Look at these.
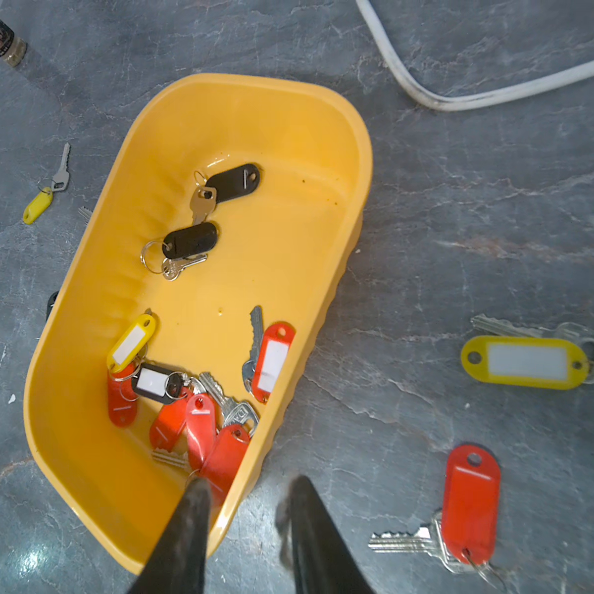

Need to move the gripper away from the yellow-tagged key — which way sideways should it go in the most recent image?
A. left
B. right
A.
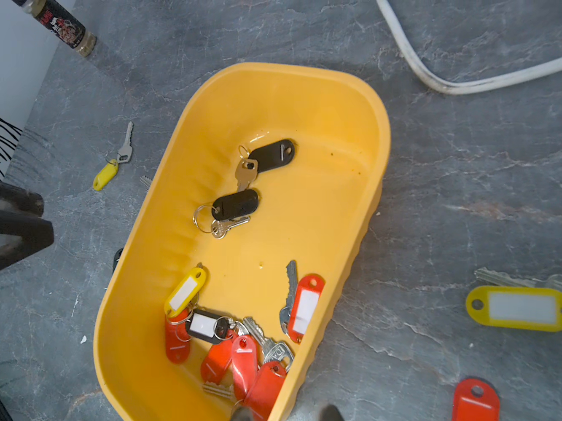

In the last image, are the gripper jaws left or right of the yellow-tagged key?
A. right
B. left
B.
